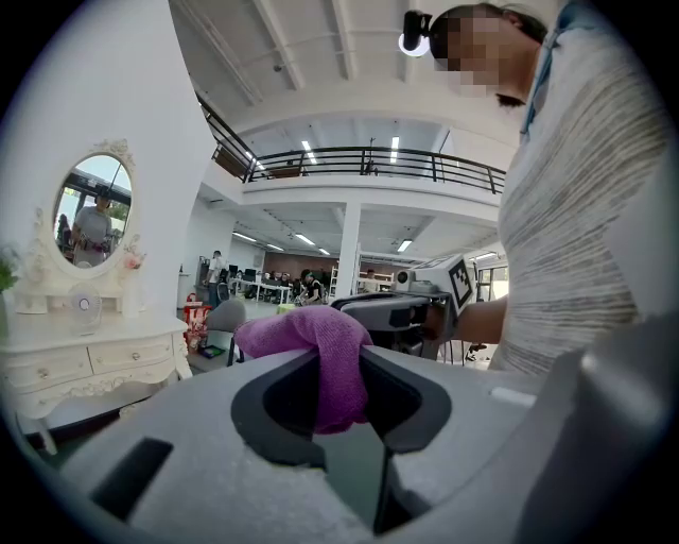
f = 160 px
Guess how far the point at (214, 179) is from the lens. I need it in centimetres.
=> 222.8 cm
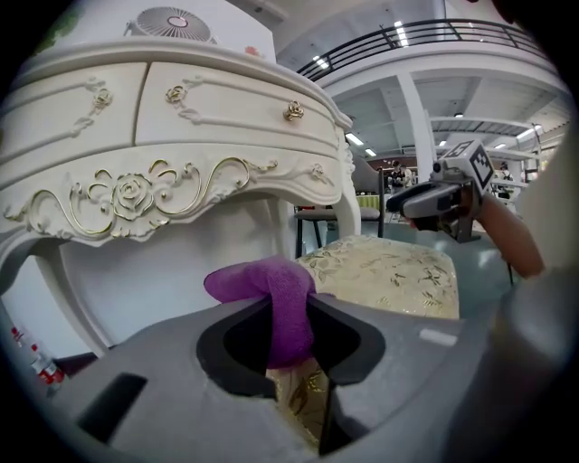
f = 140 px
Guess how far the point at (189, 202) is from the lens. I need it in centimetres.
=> 11.8 cm
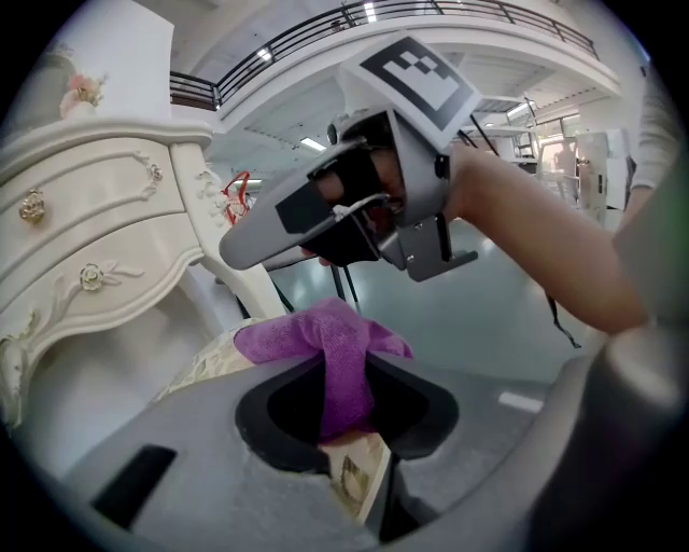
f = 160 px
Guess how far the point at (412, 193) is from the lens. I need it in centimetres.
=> 8.2 cm
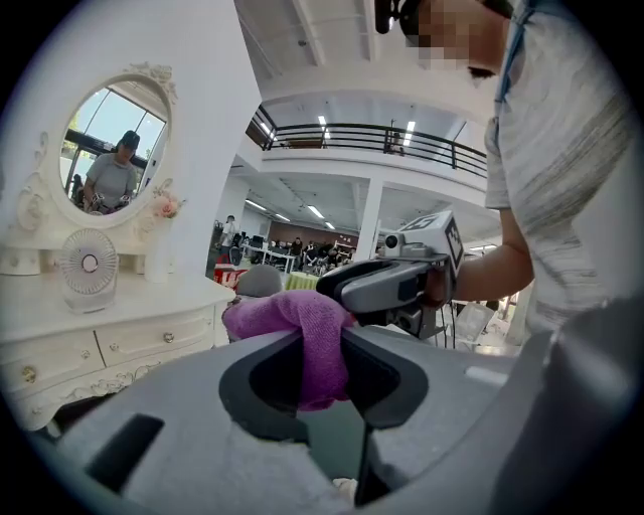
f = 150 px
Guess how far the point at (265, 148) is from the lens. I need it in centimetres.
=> 291.2 cm
